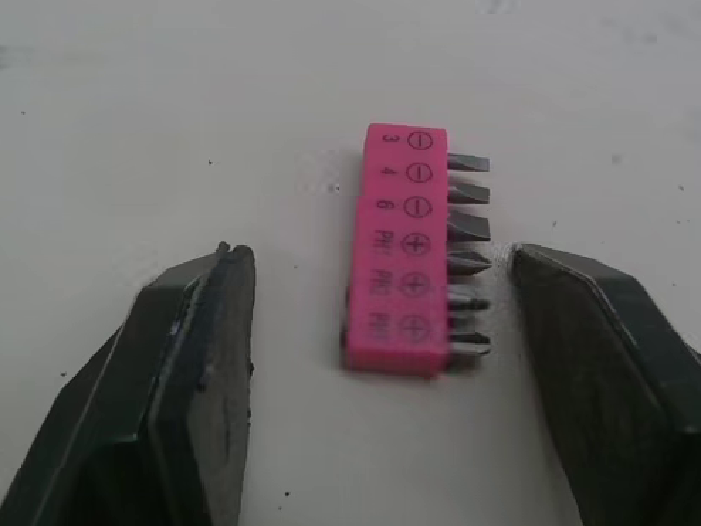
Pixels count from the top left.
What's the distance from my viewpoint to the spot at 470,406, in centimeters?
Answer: Around 8.9 cm
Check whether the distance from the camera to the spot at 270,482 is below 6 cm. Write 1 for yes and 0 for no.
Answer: 0
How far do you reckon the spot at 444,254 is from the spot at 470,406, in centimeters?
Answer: Around 2.5 cm
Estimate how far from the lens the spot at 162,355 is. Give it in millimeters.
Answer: Around 62 mm
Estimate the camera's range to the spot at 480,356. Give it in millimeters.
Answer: Around 93 mm
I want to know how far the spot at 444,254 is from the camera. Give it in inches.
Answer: Around 3.7 in
